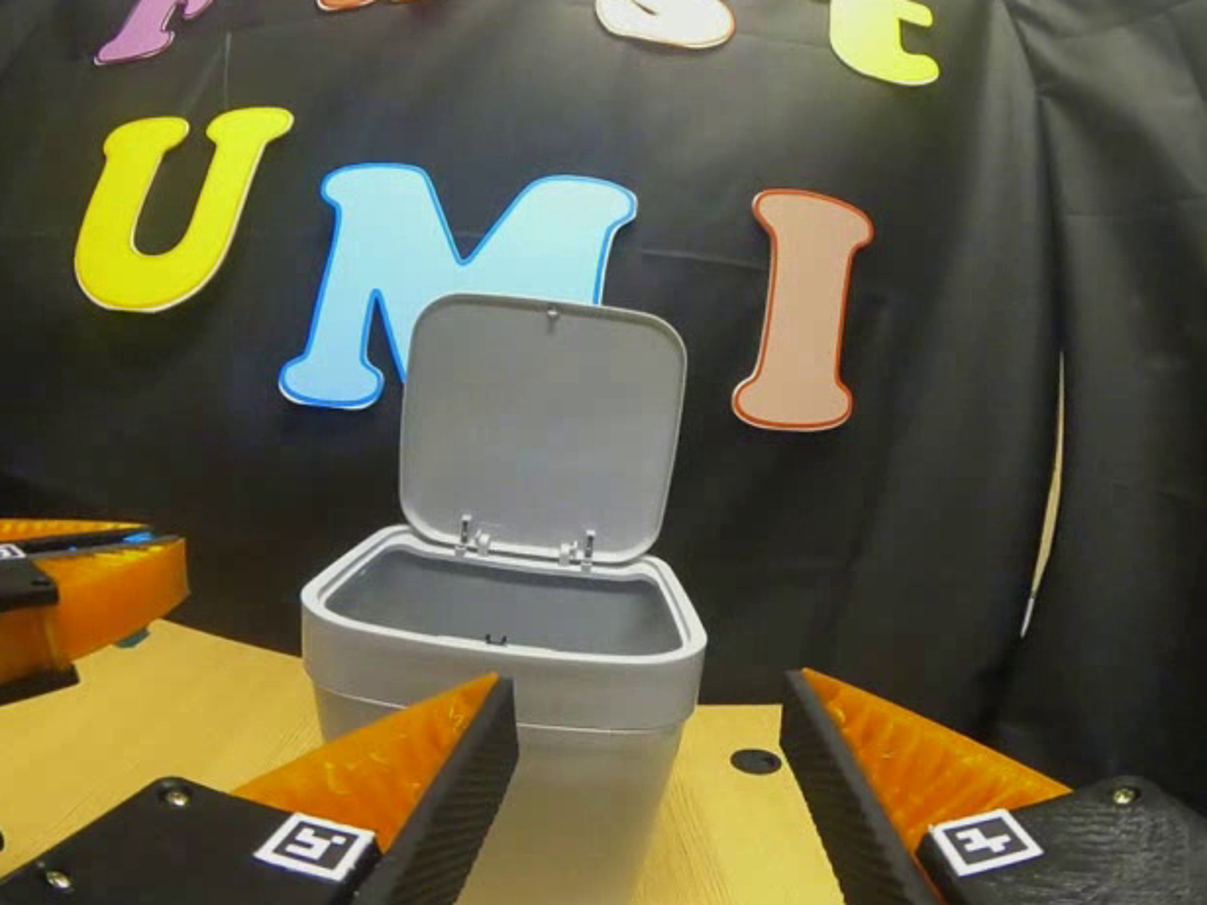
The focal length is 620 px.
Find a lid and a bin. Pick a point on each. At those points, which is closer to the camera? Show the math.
Lid: at (540, 423), depth ≈ 43.6 cm
Bin: at (595, 693), depth ≈ 24.8 cm
Depths: 24.8 < 43.6
Closer: bin
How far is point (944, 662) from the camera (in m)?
0.709
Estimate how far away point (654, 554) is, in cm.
67.4
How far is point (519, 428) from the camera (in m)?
0.434
